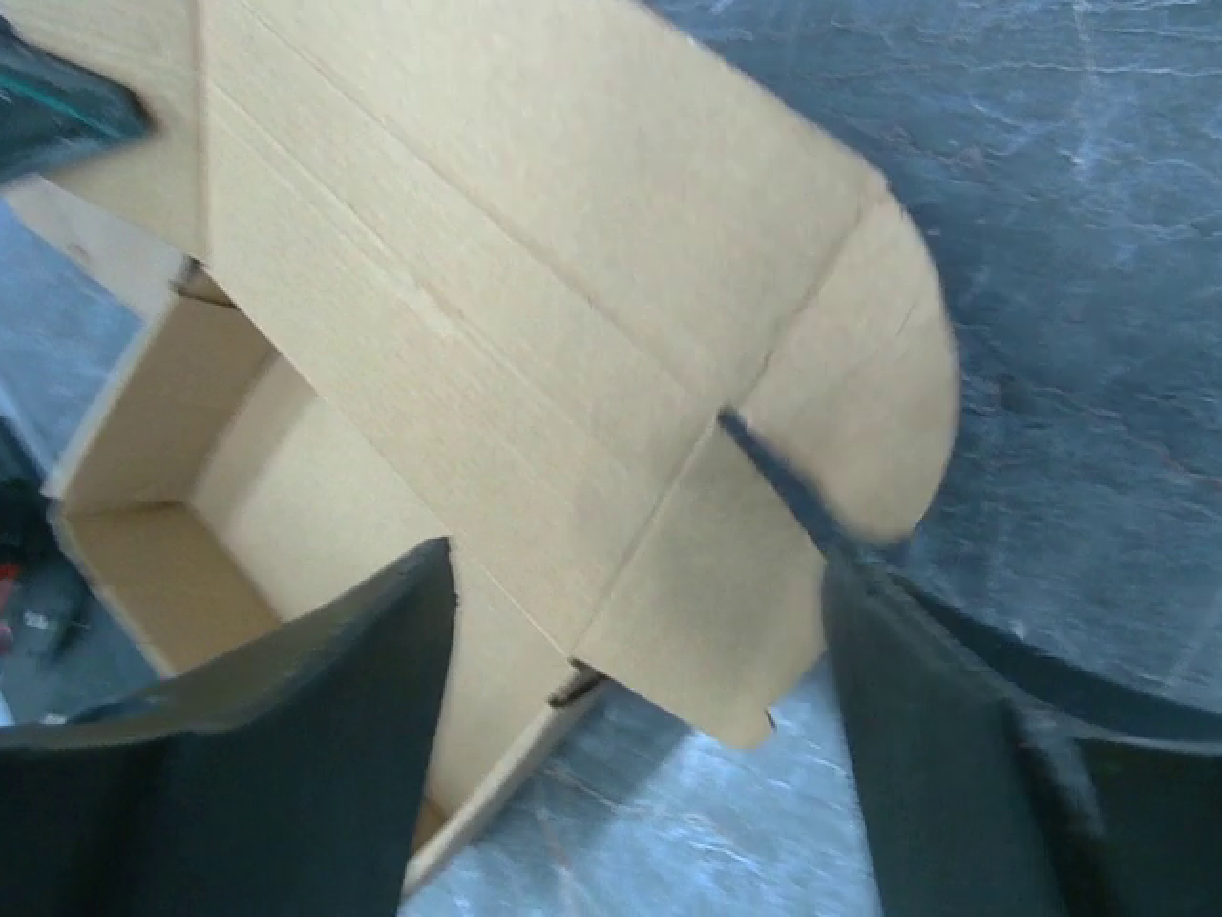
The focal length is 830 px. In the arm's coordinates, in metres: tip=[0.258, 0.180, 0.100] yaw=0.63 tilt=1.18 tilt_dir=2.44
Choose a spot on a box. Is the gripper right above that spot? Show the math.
Box: at (235, 505)
Going straight down, the gripper lands at: (688, 564)
Gap right in the image: about -0.216 m
Gap up in the image: about 0.038 m
Image right, in the arm's axes = (cos(yaw), sin(yaw)) = (cos(0.63), sin(0.63)) = (0.808, 0.589)
Image up, in the arm's axes = (-sin(yaw), cos(yaw)) = (-0.589, 0.808)
Move = gap right * image right + gap up * image up = -0.216 * (0.808, 0.589) + 0.038 * (-0.589, 0.808) = (-0.197, -0.097) m
Target = tip + move = (0.258, 0.180) + (-0.197, -0.097) = (0.061, 0.083) m
Length of the move = sqrt((-0.197)^2 + (-0.097)^2) = 0.220 m
Lined up (within 0.02 m)? 0.220 >= 0.02, so no
